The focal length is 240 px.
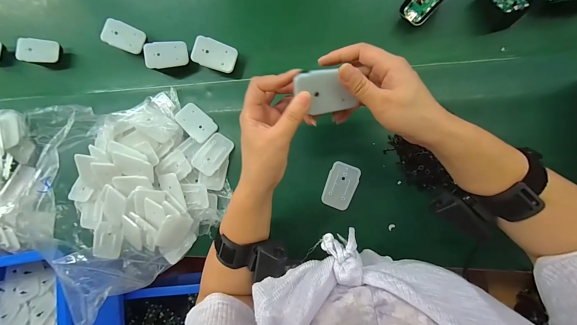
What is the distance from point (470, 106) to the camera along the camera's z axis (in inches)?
13.95

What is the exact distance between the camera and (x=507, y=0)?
32.6 cm

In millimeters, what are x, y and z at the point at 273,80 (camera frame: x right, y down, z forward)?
(-15, -82, 245)

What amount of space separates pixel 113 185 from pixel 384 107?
16.69 inches

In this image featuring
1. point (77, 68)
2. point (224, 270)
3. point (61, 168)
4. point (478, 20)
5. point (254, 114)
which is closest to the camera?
point (254, 114)

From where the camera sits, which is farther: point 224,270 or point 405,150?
point 405,150

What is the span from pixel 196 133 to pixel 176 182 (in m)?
0.086

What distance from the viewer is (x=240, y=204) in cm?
27.5

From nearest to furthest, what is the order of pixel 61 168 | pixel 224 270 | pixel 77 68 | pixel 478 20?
pixel 224 270
pixel 478 20
pixel 61 168
pixel 77 68

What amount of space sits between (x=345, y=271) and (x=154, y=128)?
346mm

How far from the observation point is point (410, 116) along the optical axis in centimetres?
22.5

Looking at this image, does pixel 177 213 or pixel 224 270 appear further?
pixel 177 213

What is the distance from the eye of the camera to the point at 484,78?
1.126ft

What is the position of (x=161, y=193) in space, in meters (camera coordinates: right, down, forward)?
(-0.207, 0.051, 0.394)

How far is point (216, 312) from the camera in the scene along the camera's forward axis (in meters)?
0.277

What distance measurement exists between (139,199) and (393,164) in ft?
1.322

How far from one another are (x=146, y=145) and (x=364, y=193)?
35.8 centimetres

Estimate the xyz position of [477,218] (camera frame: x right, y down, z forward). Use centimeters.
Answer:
(20.2, 5.9, 25.9)

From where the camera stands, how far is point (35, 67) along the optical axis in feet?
1.625

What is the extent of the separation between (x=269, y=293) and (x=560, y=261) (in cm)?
27.0

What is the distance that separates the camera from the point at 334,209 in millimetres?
378

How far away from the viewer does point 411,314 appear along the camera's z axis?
19.8 cm
